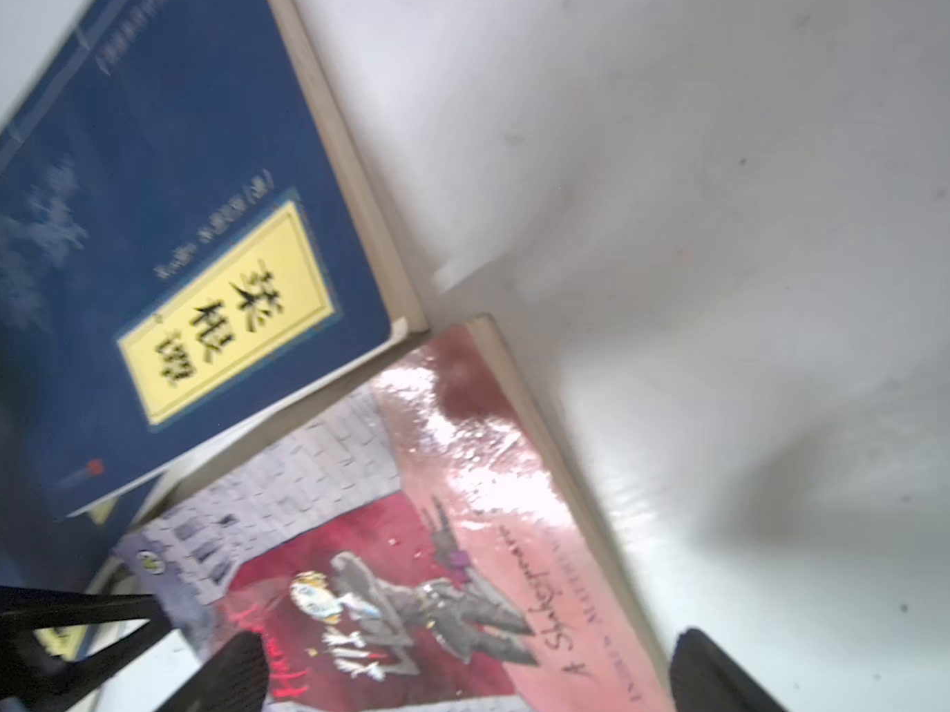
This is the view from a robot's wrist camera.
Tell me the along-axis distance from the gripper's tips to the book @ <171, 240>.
around 0.084 meters

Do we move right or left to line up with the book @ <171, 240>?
left

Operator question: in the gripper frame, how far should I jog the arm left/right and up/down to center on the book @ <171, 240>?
0.094 meters left, 0.062 meters up

